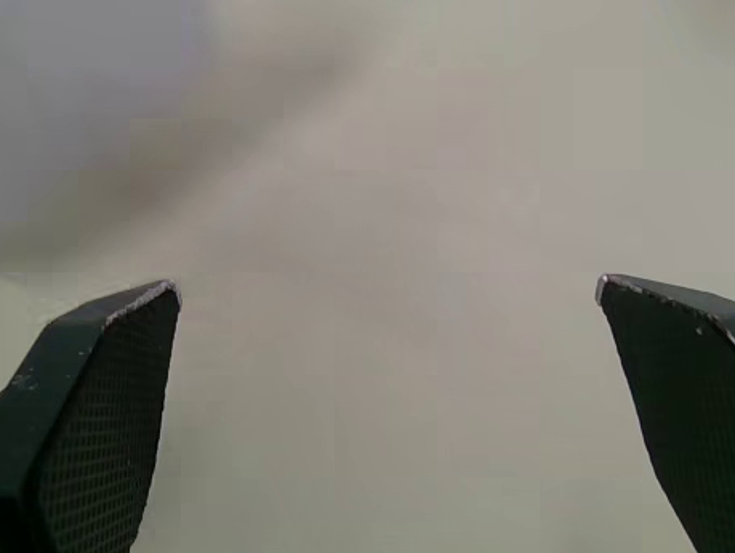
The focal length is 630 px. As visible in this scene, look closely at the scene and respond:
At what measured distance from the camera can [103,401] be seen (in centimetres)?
6.9

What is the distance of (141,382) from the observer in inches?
3.23

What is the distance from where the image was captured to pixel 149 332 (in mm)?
87

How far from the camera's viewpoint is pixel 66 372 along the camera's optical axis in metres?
0.065

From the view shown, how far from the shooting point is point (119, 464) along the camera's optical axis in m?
0.073

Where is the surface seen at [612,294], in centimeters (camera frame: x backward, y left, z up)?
(-10.0, -3.8, -0.3)

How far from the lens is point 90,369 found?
2.61 inches

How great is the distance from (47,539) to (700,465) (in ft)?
0.239

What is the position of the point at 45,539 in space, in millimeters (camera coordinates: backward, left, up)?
(-58, 30, -24)

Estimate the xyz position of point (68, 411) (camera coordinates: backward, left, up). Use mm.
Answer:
(-62, 30, -13)

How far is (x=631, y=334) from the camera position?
9.5cm

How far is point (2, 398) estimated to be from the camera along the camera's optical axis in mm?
62

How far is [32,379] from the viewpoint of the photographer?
0.064m
